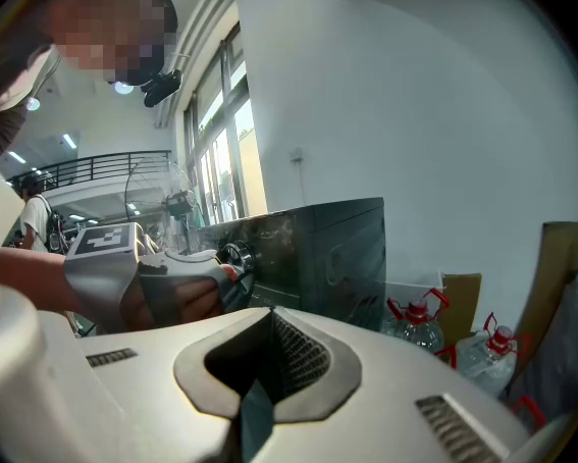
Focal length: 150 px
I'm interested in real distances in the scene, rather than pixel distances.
Operator: Length of the straight line joining the spot at pixel (327, 255) and the spot at pixel (203, 104)? Round it.
Robot: About 440 cm
Operator: Tell which is farther away: the spot at pixel (226, 149) or the spot at pixel (327, 255).
Robot: The spot at pixel (226, 149)
Operator: Determine the distance from the spot at pixel (244, 265) to the spot at pixel (140, 164). Round it.
Robot: About 609 cm
Operator: Distance from the spot at pixel (291, 125) to the spot at pixel (226, 149)? Round it.
Robot: About 165 cm
Operator: Would you say the spot at pixel (203, 104) sits under 100 cm away from the camera? Return a boolean.
Robot: False
Operator: Which one is less deep in the scene, the spot at pixel (220, 158) or the spot at pixel (244, 265)?
Robot: The spot at pixel (244, 265)
Operator: The spot at pixel (291, 125) — depth? Round it.
Robot: About 97 cm
Operator: What's the range from the camera to the spot at pixel (140, 164)? Round it.
Robot: About 344 cm
